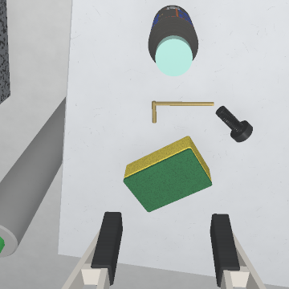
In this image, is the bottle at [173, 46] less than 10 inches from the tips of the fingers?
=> Yes.
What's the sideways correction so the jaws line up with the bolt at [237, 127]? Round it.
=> Right: 4 inches.
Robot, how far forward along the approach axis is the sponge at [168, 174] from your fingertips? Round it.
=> About 10 inches.
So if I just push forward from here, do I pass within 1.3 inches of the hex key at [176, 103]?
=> No.
